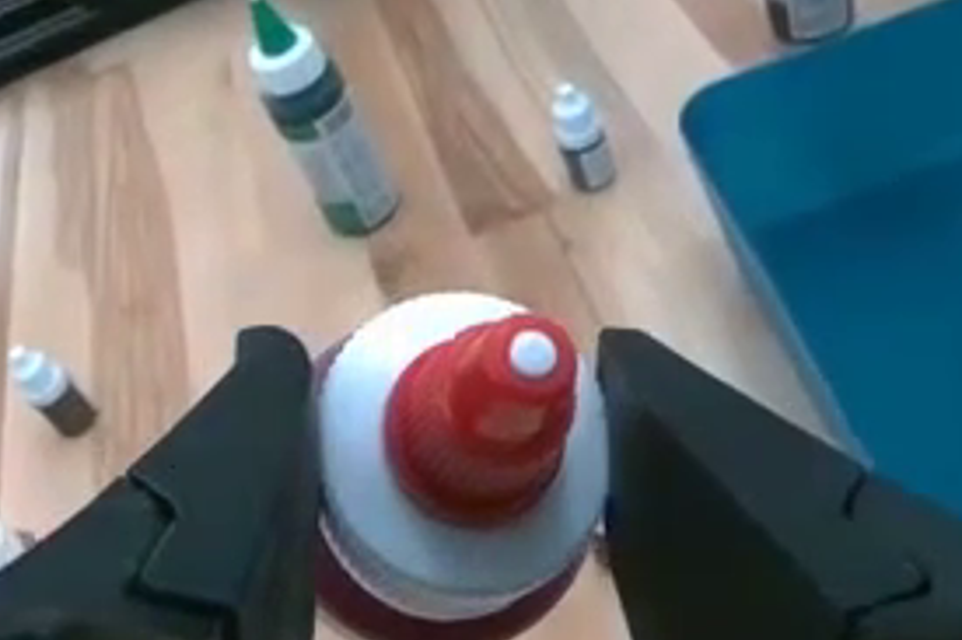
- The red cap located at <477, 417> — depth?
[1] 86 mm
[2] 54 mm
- [1]
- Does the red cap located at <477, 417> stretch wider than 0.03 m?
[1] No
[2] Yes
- [1]
